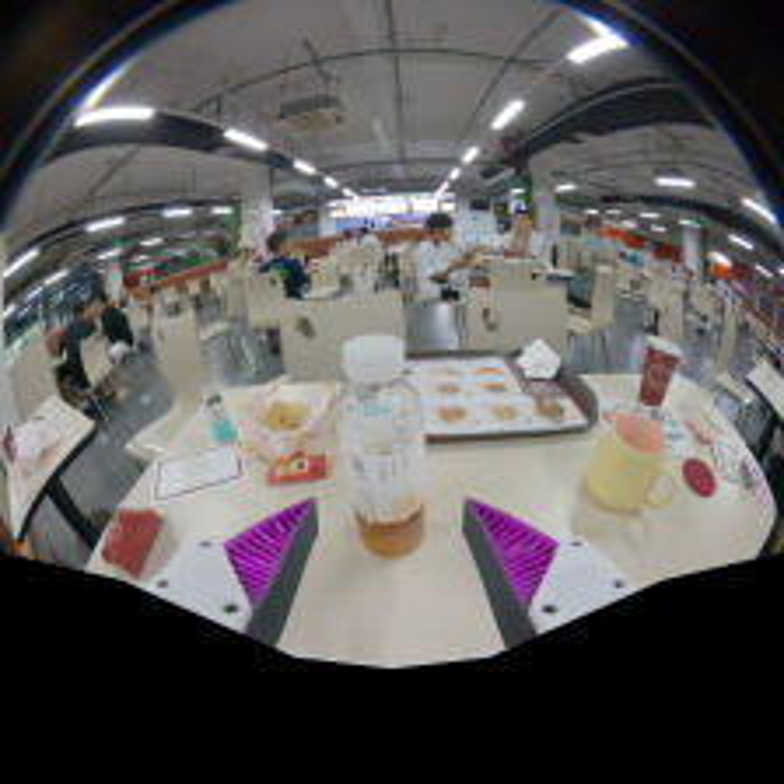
Query: Quick check: the bottle at [379, 414] wider than 39mm?
Result: yes
Query: Order the tray at [572, 386] and the cup at [628, 463] by distance to the camera: which is closest?
Result: the cup
Query: What's the length of the vector from the bottle at [379, 414] to the tray at [572, 386]?
Result: 447mm
Query: How far does the camera sit from the bottle at [379, 414]?
Result: 200mm
